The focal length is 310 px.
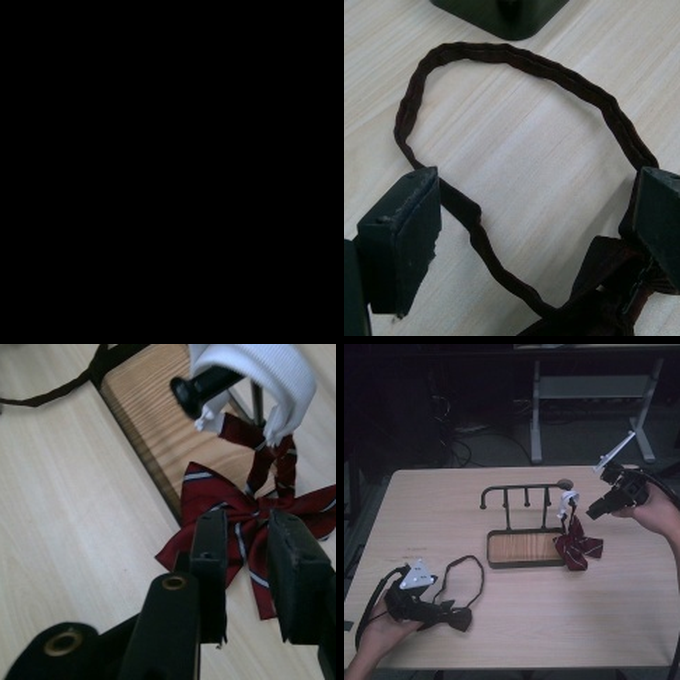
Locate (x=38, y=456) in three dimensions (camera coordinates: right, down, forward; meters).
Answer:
(-0.127, -0.056, 0.329)

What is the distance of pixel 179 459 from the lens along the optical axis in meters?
0.281

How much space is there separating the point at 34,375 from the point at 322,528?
0.331 m

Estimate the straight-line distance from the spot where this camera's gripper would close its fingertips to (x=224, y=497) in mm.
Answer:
109

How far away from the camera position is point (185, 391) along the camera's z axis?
3.46 inches

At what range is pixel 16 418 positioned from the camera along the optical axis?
34.4 centimetres

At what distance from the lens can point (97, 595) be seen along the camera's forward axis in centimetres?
28.6

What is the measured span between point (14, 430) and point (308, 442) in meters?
0.296

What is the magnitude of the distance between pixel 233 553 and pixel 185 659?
0.652 feet

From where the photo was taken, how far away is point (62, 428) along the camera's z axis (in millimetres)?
328

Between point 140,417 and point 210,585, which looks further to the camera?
point 140,417

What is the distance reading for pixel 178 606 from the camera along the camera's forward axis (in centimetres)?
6.4

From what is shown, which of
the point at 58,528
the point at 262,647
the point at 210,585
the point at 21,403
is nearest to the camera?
the point at 210,585

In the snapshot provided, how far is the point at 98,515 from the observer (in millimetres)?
300

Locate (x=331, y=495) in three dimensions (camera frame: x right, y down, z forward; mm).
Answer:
(119, -12, 207)

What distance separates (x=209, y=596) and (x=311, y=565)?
0.026m

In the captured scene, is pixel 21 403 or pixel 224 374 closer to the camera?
pixel 224 374

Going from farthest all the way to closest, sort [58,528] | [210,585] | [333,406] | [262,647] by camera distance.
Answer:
[58,528]
[333,406]
[262,647]
[210,585]

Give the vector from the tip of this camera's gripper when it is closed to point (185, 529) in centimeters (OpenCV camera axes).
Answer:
(-1.2, 0.7, 12.7)

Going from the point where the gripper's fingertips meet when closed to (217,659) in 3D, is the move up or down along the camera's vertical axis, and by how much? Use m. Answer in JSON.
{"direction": "down", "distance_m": 0.117}

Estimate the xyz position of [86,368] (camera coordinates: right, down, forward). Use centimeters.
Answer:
(-8.4, -15.1, 33.5)

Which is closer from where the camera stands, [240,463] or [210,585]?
[210,585]

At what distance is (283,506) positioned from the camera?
216 millimetres

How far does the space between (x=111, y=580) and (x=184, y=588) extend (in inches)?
8.90

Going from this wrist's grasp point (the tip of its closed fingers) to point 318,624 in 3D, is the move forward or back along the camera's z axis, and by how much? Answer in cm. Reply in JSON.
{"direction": "back", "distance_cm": 4.1}

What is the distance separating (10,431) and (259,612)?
0.305 metres

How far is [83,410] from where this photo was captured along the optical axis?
32.6 centimetres
